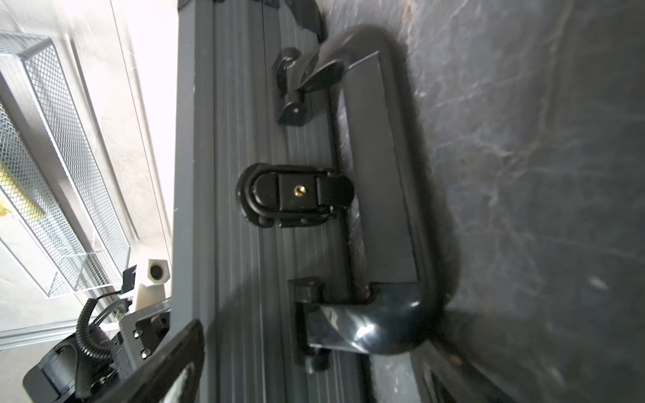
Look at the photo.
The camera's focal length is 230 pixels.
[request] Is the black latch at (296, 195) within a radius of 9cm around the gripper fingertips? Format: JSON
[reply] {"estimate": true}
